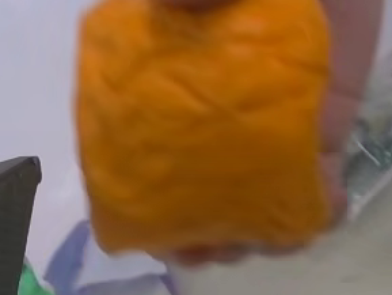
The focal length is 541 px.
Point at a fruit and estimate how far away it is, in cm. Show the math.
Pixel: (203, 113)
Edge pixels: (75, 128), (323, 106)
Apparent span = √((323 - 75)² + (128 - 106)²) = 249 px
Physical span ≈ 5.0 cm
Depth = focal length × physical span / apparent span = 541 × 5.0 / 249 = 10.9 cm
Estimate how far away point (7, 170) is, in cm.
9.1
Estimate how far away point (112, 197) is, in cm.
11.1
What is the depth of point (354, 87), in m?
0.17
